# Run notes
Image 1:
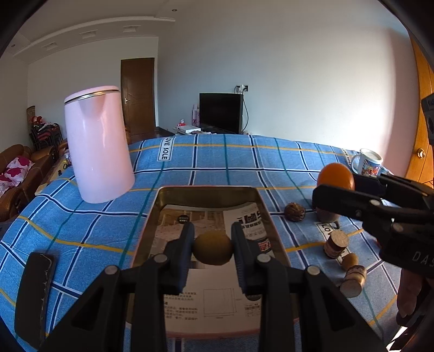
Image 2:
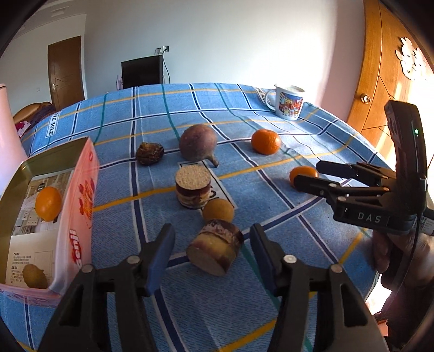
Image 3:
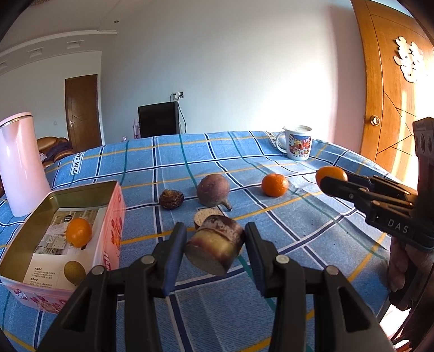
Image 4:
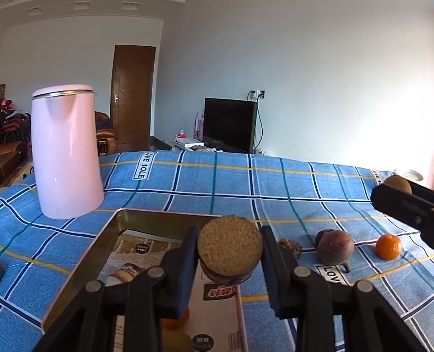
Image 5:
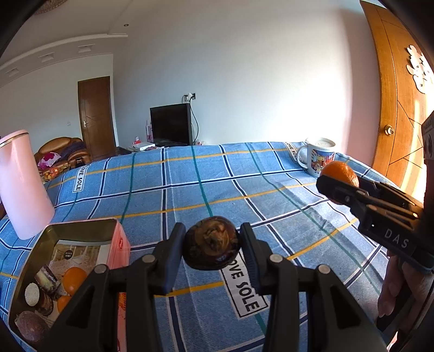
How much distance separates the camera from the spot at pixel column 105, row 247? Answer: 7.6 inches
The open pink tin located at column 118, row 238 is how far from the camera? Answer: 6.7 inches
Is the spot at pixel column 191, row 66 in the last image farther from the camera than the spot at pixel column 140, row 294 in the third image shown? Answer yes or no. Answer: Yes
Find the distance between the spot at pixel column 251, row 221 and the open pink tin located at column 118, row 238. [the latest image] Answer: 7.6 inches
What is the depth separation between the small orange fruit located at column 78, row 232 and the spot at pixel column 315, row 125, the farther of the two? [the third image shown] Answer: 34.7 inches
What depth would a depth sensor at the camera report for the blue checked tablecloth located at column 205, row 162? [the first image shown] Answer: 15.8 inches
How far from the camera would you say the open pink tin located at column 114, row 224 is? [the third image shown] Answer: 6.7 inches
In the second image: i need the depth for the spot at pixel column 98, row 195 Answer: 6.2 inches
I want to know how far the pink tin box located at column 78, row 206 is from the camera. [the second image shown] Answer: 4.4 inches
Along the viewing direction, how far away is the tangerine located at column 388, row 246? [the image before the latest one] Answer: 8.9 inches
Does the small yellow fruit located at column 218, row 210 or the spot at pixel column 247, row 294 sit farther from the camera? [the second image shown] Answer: The small yellow fruit located at column 218, row 210
